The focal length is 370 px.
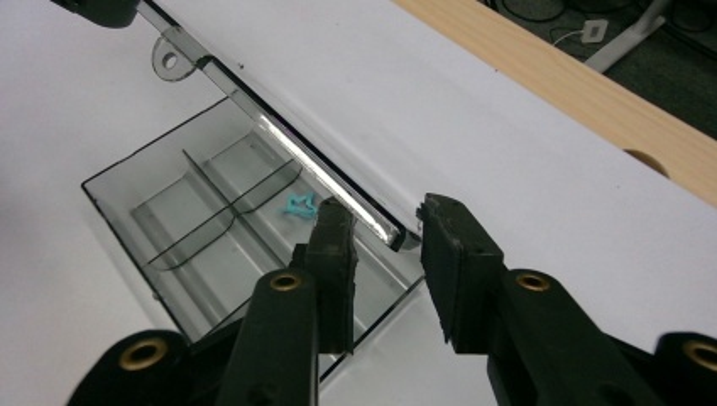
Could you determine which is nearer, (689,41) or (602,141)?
(602,141)

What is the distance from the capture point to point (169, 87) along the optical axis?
0.33 metres

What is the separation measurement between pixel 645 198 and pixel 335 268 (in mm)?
293

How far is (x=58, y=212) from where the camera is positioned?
26.3 centimetres

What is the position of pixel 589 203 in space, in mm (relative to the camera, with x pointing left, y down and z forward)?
(-172, 0, 269)

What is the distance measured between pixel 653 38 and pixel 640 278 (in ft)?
4.80

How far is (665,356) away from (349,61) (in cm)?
32.6

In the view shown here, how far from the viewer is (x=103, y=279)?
240 mm

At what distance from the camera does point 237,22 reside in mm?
367

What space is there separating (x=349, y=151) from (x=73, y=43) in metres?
0.30

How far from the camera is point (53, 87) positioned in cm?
32.2

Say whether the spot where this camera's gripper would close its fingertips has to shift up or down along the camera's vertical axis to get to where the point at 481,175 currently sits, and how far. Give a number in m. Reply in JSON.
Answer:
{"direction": "up", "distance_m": 0.030}

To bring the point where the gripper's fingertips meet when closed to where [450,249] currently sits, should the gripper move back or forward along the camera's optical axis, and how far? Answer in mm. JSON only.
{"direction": "back", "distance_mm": 32}

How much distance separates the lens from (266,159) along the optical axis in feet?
0.93

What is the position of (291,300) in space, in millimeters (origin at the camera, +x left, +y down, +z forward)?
(12, 18, 67)

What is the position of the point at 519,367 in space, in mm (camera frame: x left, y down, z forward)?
(-30, 30, 67)

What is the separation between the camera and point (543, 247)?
25.4cm

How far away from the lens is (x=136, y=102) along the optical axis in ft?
1.04

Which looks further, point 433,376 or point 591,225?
point 591,225

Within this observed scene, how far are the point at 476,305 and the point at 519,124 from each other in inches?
10.50

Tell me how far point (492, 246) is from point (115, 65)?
38.8 centimetres

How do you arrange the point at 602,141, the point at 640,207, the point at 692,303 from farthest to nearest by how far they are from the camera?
1. the point at 602,141
2. the point at 640,207
3. the point at 692,303

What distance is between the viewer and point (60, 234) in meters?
0.25

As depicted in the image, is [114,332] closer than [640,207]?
Yes

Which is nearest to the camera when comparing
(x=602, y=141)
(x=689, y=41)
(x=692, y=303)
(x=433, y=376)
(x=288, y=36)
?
(x=433, y=376)

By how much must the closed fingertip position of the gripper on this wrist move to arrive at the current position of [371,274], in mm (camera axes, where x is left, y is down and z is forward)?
(0, 39, 129)

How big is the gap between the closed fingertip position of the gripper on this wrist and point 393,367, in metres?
0.14
